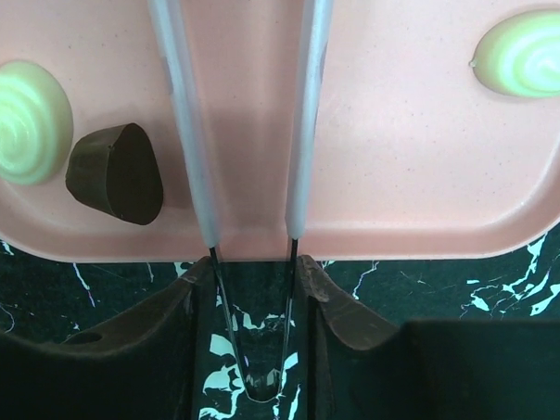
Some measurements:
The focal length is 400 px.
Prompt: Measure how far the surface at 209,234 and the surface at 384,248 are from each other. Answer in centimetres.
Response: about 6.9 cm

Prompt: How much distance lies between the surface at 228,252 and the surface at 260,301, point to point? Answer in centimetres.
Response: about 3.8 cm

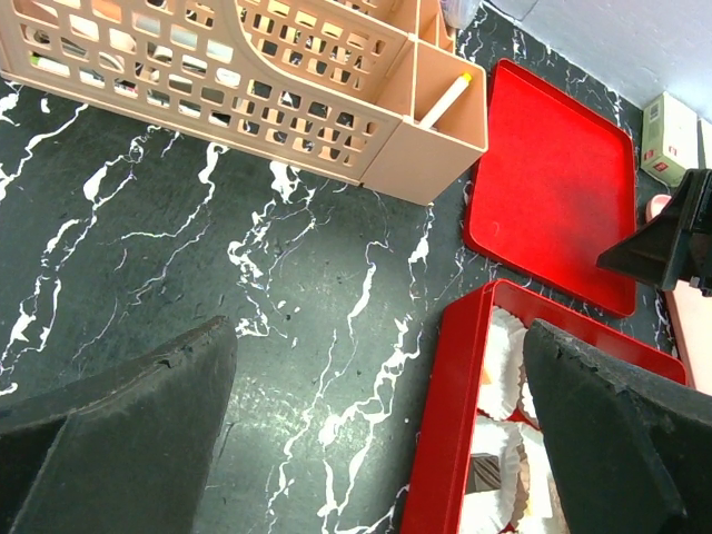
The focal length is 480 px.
Prompt: Measure how far the surface at 125,111 and the surface at 154,345 are from each other. Answer in centimetres.
Response: about 16.8 cm

Prompt: How much distance lies between the surface at 541,128 and the surface at 318,414, point to point? Answer in centimetres.
Response: about 39.2 cm

